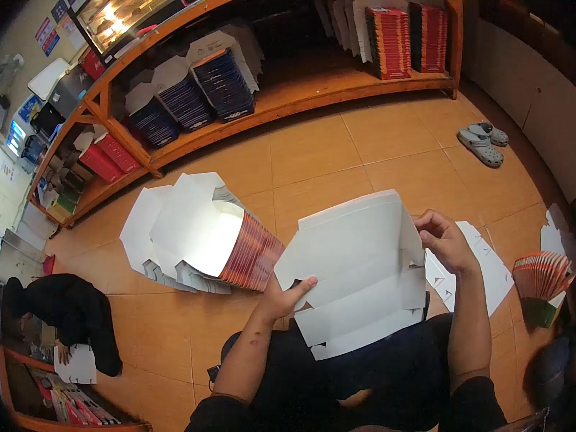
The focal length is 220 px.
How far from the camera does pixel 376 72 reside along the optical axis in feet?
2.940

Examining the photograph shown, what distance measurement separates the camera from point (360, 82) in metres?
0.933

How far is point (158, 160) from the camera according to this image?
1.246 metres

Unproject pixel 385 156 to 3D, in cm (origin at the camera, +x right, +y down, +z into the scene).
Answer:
(42.6, -26.2, 87.5)

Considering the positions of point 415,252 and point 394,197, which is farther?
point 415,252

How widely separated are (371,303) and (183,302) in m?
0.745

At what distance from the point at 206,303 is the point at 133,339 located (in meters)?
0.524

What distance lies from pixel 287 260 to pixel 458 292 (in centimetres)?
32.0

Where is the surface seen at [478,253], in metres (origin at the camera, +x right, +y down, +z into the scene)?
(0.664, 0.130, 0.548)

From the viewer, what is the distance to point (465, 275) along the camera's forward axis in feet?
0.896

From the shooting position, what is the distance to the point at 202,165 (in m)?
1.216

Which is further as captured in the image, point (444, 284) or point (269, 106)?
point (269, 106)

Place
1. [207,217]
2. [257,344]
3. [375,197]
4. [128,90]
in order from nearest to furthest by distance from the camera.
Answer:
1. [375,197]
2. [257,344]
3. [207,217]
4. [128,90]

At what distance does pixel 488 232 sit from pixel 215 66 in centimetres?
133.4

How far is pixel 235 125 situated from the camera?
3.525ft

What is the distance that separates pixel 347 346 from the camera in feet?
1.401

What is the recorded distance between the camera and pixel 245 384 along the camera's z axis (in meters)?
0.325

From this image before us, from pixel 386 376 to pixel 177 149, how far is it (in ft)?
4.972

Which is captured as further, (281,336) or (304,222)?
(281,336)

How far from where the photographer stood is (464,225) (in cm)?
61.3

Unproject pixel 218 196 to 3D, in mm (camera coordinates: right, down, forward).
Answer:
(-185, -53, 566)

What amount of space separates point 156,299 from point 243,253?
26.05 inches

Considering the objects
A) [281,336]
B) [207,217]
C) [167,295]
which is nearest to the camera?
[281,336]
